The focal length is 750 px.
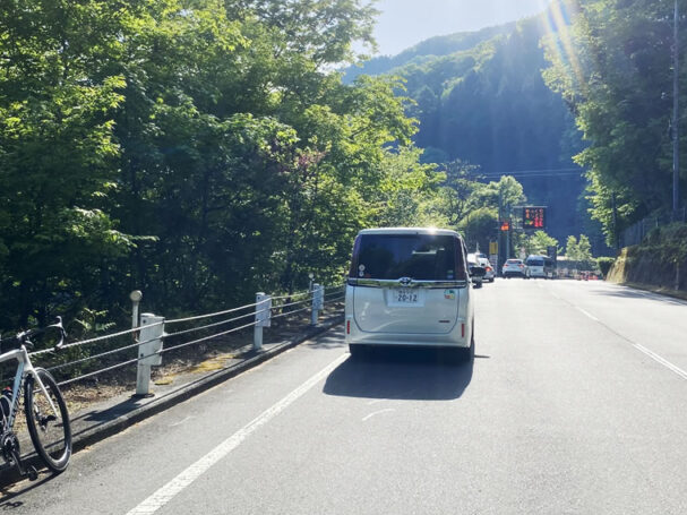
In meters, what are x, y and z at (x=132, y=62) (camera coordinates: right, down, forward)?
(-3.78, -3.50, 13.44)

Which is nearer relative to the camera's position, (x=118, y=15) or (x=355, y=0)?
(x=118, y=15)

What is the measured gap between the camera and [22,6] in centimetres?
1168

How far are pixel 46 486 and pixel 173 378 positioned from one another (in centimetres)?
425

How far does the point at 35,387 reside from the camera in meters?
5.91

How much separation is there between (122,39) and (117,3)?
67cm

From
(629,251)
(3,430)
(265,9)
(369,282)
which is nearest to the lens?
(3,430)

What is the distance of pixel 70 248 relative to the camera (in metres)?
10.8

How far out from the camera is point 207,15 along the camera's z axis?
16.6 meters

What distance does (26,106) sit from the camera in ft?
34.9

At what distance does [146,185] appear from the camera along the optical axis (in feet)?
49.0

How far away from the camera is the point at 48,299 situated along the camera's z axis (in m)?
12.6

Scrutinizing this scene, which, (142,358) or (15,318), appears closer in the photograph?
(142,358)

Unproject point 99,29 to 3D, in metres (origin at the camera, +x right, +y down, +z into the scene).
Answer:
(-4.17, -3.89, 12.79)

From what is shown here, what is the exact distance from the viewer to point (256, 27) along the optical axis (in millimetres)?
20098

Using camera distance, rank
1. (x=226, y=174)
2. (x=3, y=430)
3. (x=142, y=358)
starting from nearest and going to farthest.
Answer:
1. (x=3, y=430)
2. (x=142, y=358)
3. (x=226, y=174)

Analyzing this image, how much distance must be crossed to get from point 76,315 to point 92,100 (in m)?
4.56

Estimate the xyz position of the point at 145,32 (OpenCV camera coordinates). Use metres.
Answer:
(-3.48, -3.97, 13.15)

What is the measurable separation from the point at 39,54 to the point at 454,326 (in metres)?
7.84

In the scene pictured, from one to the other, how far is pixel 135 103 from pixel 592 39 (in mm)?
34599

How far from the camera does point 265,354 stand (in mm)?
12084

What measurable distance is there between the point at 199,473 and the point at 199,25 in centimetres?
1233

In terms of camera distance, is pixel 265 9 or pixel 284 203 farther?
pixel 265 9
